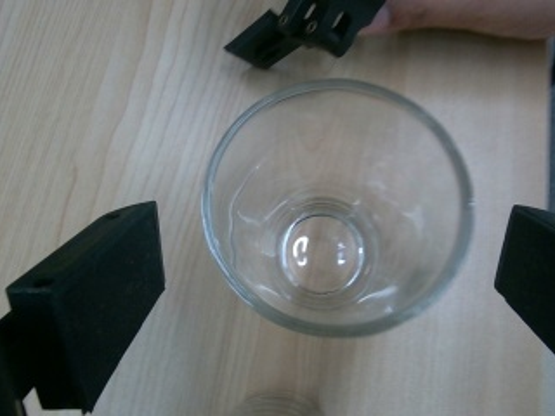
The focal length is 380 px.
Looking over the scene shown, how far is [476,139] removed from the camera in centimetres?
19.9

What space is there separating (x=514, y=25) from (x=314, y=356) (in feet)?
0.616

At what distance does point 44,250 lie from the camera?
207mm

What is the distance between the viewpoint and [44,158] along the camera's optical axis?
0.220 meters

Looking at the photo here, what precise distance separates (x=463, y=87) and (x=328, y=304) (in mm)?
142

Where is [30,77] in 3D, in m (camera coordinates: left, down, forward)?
(0.149, -0.079, 0.234)

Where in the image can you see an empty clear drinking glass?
(339, 205)

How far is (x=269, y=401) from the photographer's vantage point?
17.9cm

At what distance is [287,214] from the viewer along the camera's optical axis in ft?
0.640

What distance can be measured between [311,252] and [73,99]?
0.167 meters

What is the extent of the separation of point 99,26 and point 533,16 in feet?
0.792

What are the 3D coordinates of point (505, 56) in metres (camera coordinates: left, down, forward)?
(-0.131, -0.087, 0.208)

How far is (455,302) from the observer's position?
181 mm

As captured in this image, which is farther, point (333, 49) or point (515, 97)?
point (515, 97)

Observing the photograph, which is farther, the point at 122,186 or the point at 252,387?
the point at 122,186

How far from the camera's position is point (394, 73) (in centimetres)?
21.2

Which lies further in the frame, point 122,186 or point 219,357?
point 122,186

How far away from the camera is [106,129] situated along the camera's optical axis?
0.221m
